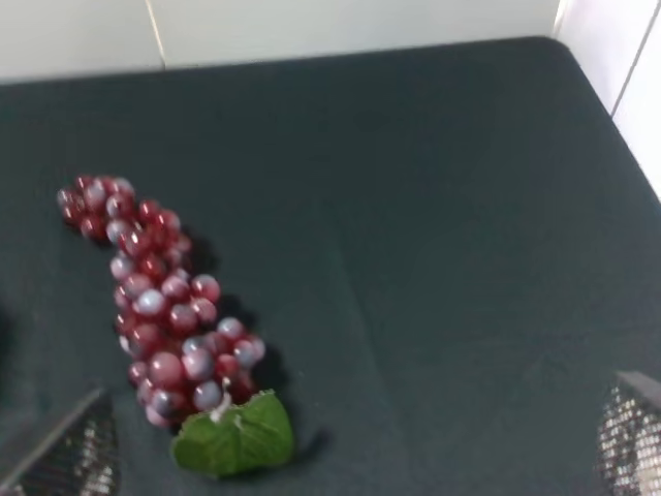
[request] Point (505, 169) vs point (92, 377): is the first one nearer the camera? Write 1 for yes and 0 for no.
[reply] 0
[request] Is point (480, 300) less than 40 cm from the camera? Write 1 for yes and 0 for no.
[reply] 0
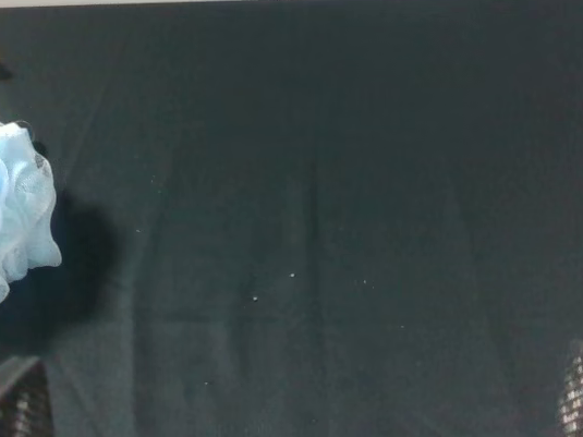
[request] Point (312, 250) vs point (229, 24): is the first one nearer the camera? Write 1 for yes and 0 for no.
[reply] 1
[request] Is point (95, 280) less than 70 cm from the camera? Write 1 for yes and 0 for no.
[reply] 1
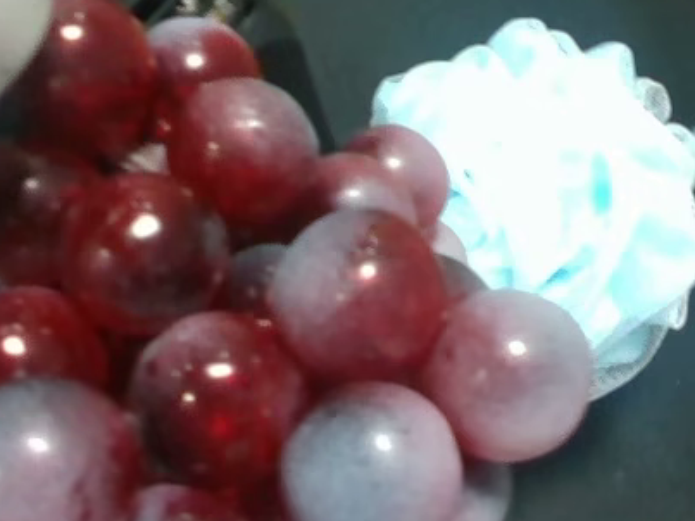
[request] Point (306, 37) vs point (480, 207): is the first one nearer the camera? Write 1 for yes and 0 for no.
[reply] 0
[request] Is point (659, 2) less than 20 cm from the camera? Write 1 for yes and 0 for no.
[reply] 0
